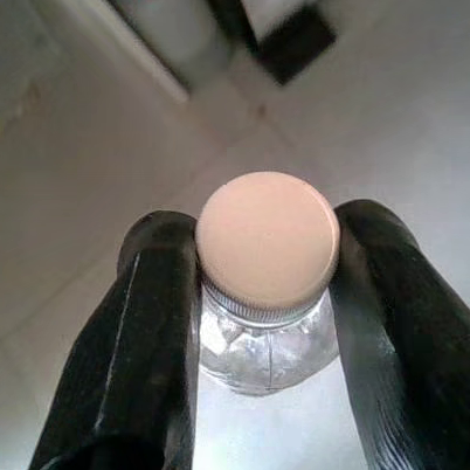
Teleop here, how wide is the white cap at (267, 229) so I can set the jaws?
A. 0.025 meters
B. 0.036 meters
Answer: A
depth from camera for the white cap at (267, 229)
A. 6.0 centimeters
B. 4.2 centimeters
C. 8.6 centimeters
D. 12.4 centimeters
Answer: C
